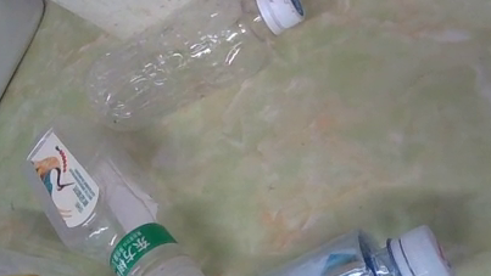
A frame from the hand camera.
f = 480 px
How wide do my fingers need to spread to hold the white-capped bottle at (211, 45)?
~5.9 centimetres

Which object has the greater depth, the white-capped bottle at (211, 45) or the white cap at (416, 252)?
the white-capped bottle

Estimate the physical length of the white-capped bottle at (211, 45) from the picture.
~16.1 centimetres

